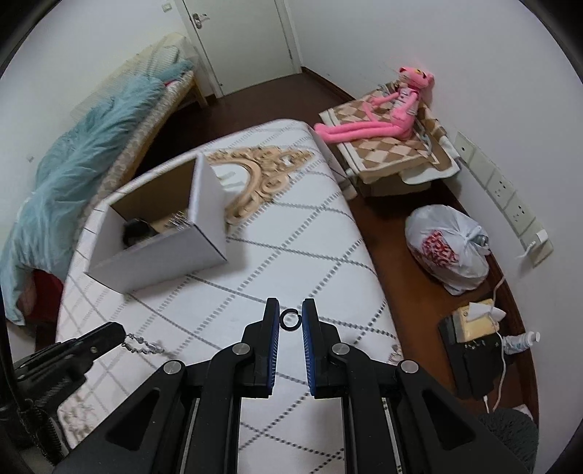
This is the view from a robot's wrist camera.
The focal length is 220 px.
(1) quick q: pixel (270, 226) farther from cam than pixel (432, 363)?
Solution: no
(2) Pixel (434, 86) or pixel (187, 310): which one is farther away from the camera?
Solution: pixel (434, 86)
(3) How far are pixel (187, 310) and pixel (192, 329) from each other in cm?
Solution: 2.3
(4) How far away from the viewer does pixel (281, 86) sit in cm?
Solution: 167.5
